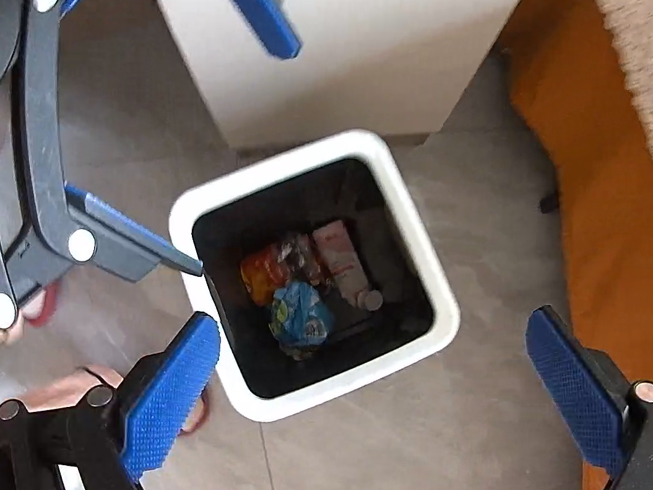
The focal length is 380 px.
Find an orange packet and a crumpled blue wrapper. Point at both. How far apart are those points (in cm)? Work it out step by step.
Orange packet: at (263, 272), depth ~ 50.3 cm
Crumpled blue wrapper: at (303, 315), depth ~ 46.3 cm
Difference in the image plane ~ 7.9 cm
Depth difference = 50.3 - 46.3 = 4.0 cm
Straight-line distance = sqrt(difference in the image plane**2 + depth difference**2) = sqrt(7.9**2 + 4.0**2) = 8.9 cm
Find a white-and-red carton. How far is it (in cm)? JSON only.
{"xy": [346, 266], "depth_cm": 58.5}
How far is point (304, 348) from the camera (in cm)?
46.9
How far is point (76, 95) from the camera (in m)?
0.61
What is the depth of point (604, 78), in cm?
36.7
